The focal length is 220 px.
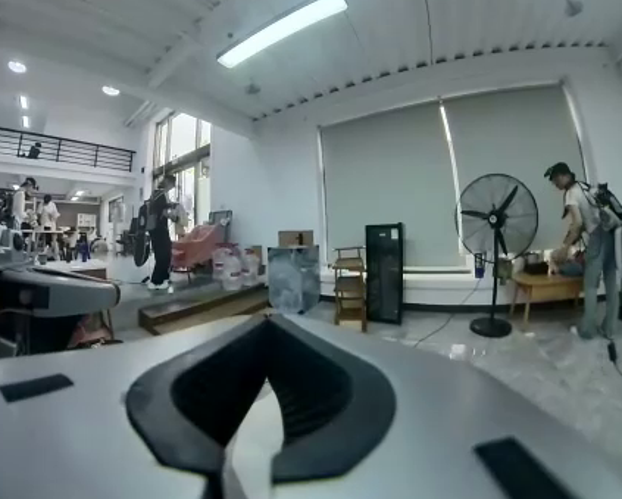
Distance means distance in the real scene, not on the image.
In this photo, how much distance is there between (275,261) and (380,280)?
127.4 centimetres

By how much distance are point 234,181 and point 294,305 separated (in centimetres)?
247.1

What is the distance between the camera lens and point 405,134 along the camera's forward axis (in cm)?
264.0

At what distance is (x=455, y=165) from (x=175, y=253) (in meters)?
3.965

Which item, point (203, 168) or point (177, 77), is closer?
point (177, 77)

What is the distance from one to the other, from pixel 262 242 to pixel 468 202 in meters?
2.859

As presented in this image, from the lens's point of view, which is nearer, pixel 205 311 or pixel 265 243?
pixel 205 311

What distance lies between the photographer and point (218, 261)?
3053 millimetres

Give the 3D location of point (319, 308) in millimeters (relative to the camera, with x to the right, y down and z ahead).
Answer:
(125, 774, 2966)

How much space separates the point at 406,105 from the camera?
2.530m

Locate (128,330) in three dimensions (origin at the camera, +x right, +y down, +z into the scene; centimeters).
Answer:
(-185.1, 94.5, 184.5)

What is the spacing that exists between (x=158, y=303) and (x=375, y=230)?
8.404ft

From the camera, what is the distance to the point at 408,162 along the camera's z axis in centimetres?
268.7

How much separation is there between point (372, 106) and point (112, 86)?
3277 mm

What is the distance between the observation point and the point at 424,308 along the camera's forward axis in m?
2.631

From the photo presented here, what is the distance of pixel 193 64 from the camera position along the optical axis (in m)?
1.678

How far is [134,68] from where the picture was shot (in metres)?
1.440

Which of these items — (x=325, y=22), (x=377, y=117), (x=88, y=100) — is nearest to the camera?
(x=325, y=22)

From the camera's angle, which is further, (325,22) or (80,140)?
(80,140)

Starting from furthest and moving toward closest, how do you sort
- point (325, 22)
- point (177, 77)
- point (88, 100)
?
1. point (88, 100)
2. point (177, 77)
3. point (325, 22)

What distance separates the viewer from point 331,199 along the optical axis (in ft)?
10.560

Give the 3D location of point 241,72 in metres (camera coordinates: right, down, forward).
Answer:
(-0.754, -2.079, 2.022)

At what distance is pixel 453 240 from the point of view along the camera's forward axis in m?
2.590
